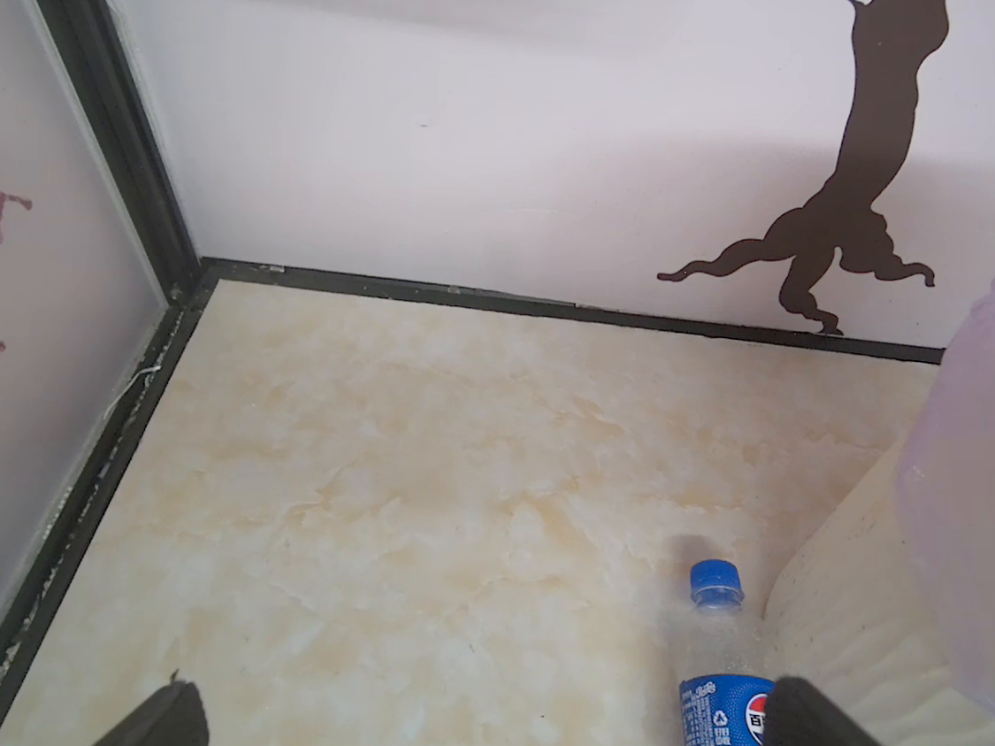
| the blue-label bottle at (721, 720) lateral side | Right |
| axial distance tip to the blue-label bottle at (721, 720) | 14.2 cm |
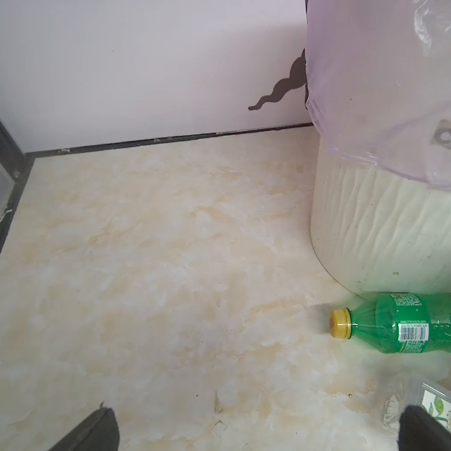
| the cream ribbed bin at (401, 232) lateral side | Right |
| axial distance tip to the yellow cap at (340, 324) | 19.6 cm |
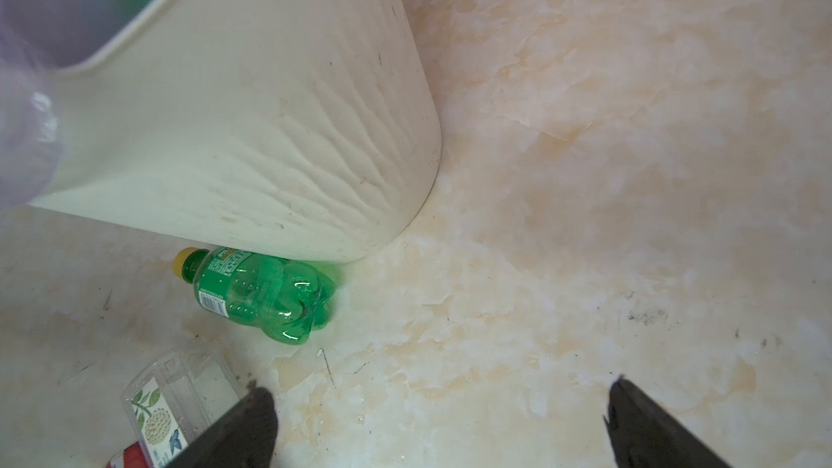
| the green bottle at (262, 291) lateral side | Left |
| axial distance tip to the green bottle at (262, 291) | 16.1 cm |
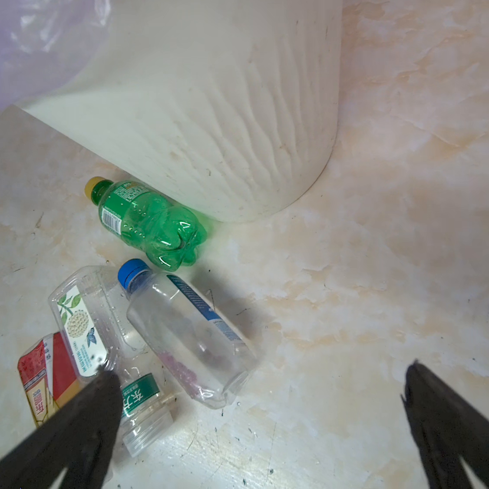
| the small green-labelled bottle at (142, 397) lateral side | Left |
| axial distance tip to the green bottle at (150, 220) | 19.6 cm |
